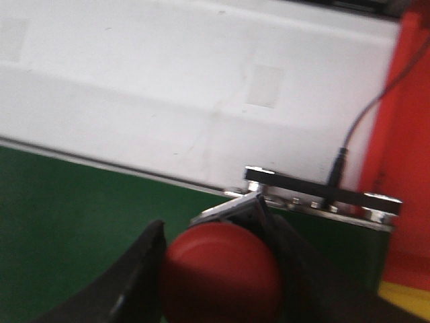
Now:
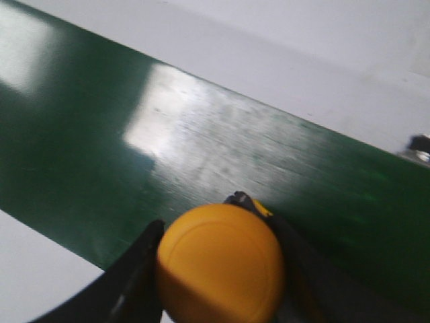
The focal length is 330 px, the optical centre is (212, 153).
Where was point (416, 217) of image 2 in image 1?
hidden
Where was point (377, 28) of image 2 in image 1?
[216, 70]
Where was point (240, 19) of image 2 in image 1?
[101, 77]
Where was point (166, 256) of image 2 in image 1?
moved
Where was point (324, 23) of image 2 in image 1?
[172, 72]
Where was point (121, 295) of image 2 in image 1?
on the gripper
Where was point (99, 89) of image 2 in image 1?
out of view
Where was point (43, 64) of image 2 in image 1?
out of view
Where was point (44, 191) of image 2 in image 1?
out of view
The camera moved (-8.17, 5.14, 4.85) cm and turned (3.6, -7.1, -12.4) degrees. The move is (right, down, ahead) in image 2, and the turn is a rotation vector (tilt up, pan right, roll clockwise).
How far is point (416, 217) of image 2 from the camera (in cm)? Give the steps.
Same point in image 1: hidden, so can't triangulate
Depth by eye: about 19.7 cm
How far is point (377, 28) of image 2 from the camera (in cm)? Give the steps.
Same point in image 1: (216, 70)
Lens distortion: small
Corrected for the turn = (216, 70) rotated by (-3.6, 7.1, 12.4) degrees = (272, 98)
Disparity in x = 272 - 377 = -105 px
Pixels from centre = 272 - 212 = 60 px
Depth = (focal length * move right - pixels from centre * move ahead) / disparity = (330 * (-8.17) - 60 * 4.85) / (-105) = (-2696.1 - 291) / (-105) = -2987.1 / (-105) = 28.4 cm
